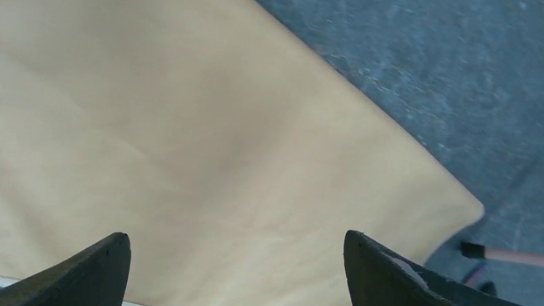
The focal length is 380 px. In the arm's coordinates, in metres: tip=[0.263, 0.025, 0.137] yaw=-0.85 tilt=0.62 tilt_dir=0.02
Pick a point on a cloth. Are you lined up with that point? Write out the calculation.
Cloth: pixel (93, 107)
Where the gripper would land if lowered straight down: (156, 146)
Error right in the picture ≈ -0.037 m
Error up in the picture ≈ 0.030 m
Picture right, in the arm's axes = (cos(yaw), sin(yaw)) = (cos(-0.85), sin(-0.85)) = (0.660, -0.751)
Picture up, in the arm's axes = (-sin(yaw), cos(yaw)) = (0.751, 0.660)
Move = error right × picture right + error up × picture up = -0.037 × (0.660, -0.751) + 0.030 × (0.751, 0.660) = (-0.002, 0.048) m
New position = tip + move = (0.263, 0.025) + (-0.002, 0.048) = (0.261, 0.073) m
Distance to move = √((-0.002)² + 0.048²) = 0.048 m
Lined up (within 0.02 m)? 0.048 ≥ 0.02, so no
